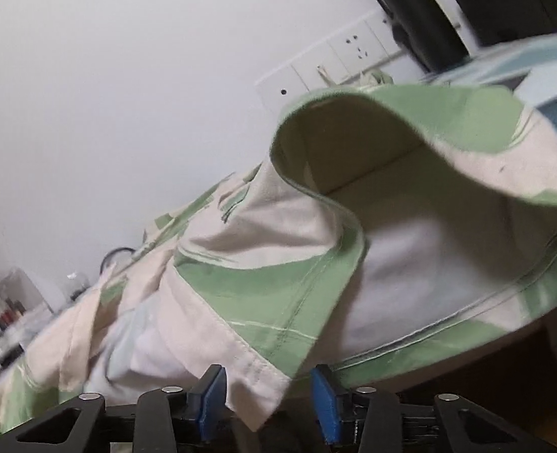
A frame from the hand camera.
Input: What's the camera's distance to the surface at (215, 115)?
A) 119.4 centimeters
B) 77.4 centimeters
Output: B
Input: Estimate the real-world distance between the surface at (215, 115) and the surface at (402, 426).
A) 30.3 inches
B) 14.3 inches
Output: A
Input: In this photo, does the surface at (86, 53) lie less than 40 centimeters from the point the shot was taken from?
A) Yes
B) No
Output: B
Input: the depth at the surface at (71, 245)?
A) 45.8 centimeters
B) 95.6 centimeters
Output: B
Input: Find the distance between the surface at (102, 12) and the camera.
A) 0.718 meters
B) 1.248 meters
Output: A
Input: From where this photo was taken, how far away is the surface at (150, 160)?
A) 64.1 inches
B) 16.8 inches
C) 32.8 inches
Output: C
